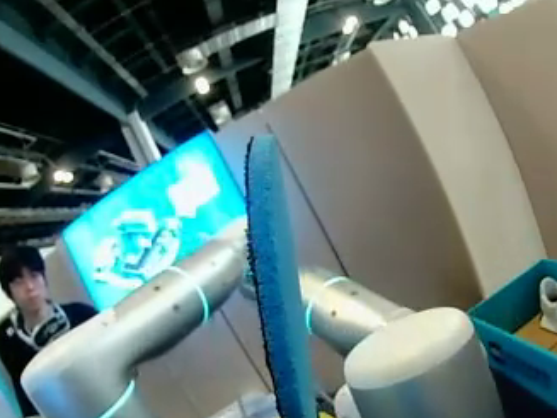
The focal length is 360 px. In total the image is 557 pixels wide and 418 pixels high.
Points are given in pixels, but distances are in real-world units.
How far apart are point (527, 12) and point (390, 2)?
15.924ft

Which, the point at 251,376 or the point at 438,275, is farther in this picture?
the point at 251,376

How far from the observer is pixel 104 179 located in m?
6.716

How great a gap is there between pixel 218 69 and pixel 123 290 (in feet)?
18.429

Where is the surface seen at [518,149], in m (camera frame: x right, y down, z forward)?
(1.488, -0.456, 1.894)

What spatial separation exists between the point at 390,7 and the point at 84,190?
6.673 meters

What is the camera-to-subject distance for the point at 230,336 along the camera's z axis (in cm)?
213.9

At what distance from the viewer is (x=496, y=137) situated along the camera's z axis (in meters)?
1.906

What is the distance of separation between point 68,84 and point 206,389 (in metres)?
4.747

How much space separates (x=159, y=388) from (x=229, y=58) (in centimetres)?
588.0

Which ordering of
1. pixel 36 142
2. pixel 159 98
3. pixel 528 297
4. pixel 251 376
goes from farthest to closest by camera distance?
pixel 159 98
pixel 36 142
pixel 251 376
pixel 528 297

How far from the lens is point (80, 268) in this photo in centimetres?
179.2

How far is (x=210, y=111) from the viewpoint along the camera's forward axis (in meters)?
7.363

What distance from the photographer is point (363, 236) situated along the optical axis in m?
1.942

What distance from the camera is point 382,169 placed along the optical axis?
181.2cm

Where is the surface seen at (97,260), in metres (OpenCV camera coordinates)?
(-0.998, 0.237, 1.789)

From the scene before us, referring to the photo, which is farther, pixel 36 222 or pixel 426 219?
pixel 36 222

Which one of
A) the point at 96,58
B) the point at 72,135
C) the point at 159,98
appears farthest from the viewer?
the point at 159,98

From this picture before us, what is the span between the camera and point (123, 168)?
6839 mm

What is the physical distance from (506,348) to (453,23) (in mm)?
5492

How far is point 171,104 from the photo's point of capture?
21.199ft

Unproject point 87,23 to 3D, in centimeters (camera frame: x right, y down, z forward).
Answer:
(-271.2, -279.5, 412.7)
